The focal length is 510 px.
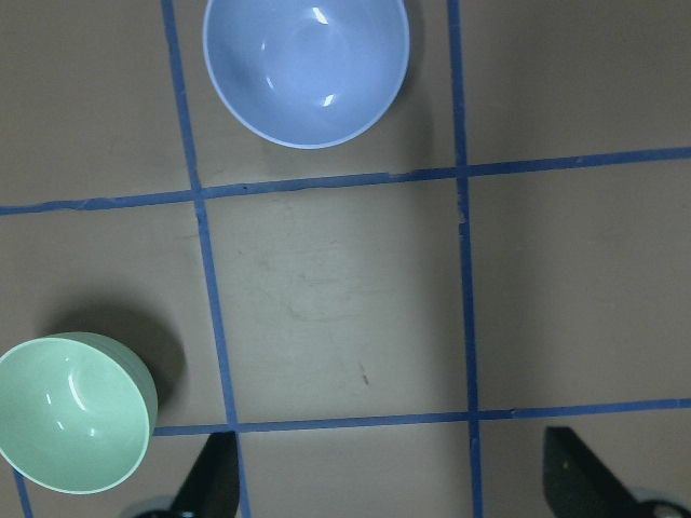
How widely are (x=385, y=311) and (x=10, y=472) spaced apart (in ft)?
1.473

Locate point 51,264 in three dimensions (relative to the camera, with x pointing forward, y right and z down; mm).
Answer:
(490, -295, 7)

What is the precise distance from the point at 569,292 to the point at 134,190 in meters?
0.416

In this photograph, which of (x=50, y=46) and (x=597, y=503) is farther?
(x=50, y=46)

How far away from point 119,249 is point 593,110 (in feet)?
1.466

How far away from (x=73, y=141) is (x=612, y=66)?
47.5 centimetres

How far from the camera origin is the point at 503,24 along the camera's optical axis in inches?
16.44

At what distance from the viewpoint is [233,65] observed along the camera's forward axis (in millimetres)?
390

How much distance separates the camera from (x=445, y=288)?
1.559ft

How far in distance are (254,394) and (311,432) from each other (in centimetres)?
7.0

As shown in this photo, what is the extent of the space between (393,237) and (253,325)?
0.162 meters

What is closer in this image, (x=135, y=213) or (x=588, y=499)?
(x=588, y=499)

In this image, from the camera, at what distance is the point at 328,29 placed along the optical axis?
1.366 feet

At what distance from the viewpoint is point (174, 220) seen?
0.473 meters

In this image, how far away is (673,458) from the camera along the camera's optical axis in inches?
19.98

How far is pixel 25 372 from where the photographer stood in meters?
0.475

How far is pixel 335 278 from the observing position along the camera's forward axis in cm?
47.8

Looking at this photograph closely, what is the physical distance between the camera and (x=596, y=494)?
4.30 inches

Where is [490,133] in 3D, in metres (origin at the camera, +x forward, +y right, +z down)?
(0.440, 0.119, -0.109)

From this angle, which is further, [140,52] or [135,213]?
[135,213]

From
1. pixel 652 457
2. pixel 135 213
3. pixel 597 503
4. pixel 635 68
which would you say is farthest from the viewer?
pixel 652 457

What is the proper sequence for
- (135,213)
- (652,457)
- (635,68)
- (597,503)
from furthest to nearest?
(652,457) → (135,213) → (635,68) → (597,503)

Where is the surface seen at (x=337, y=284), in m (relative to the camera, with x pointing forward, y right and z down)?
(0.479, -0.016, 0.025)
